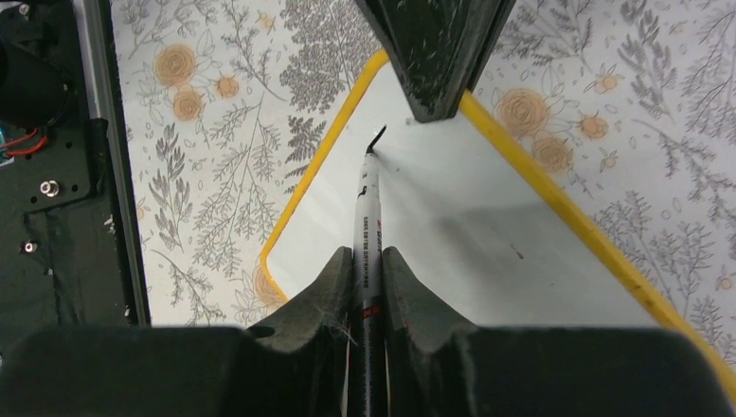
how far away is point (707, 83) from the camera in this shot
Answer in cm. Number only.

30.9

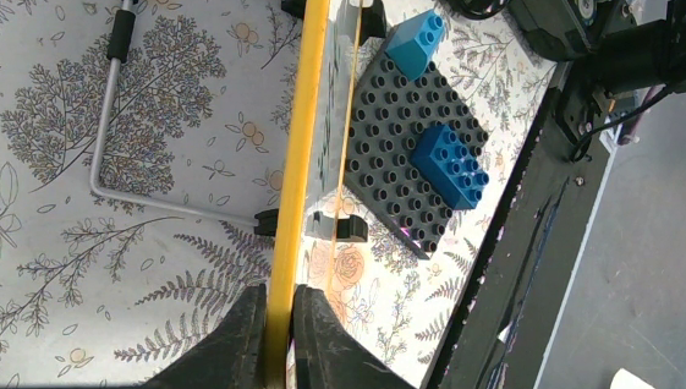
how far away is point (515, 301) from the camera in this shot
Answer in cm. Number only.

49.2

